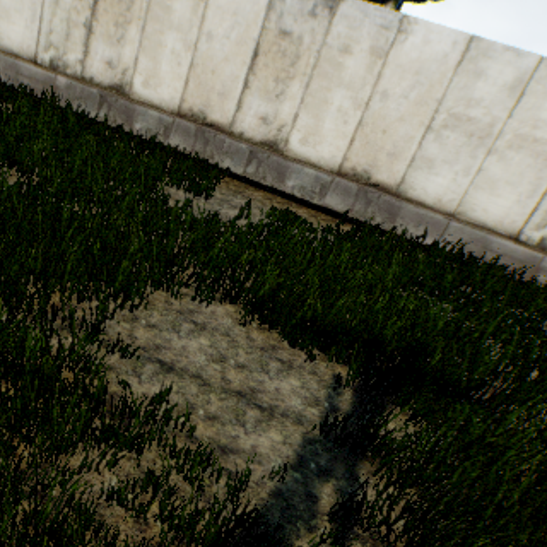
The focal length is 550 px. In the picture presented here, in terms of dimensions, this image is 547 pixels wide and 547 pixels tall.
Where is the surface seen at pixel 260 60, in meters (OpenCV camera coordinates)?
(-0.39, -4.18, 11.78)

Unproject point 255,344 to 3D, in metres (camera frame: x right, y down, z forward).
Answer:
(-0.23, 0.79, 5.94)

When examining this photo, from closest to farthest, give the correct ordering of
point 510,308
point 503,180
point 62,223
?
1. point 62,223
2. point 510,308
3. point 503,180

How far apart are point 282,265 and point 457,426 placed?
3125 millimetres

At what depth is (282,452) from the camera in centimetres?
443

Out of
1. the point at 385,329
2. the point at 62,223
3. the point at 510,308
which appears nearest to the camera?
the point at 62,223

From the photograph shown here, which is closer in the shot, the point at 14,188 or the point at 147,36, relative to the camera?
the point at 14,188

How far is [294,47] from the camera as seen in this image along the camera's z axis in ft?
38.1

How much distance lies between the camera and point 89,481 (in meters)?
3.33

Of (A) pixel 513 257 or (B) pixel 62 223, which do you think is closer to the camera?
(B) pixel 62 223

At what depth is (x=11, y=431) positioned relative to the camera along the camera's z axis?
3403 mm

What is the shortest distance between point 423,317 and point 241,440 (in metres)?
3.47

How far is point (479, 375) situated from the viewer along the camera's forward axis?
22.3 ft

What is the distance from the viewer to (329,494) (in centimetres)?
417

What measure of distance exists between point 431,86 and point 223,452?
9.27 meters

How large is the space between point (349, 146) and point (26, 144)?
6.45m

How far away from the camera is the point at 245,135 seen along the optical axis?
12.2 metres

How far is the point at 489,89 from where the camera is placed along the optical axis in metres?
11.3

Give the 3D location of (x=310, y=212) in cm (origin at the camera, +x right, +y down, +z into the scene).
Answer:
(66, -120, 1218)

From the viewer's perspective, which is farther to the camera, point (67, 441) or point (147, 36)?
point (147, 36)

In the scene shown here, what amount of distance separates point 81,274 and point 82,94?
8613mm

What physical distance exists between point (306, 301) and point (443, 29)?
270 inches

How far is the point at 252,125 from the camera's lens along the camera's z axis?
1217cm
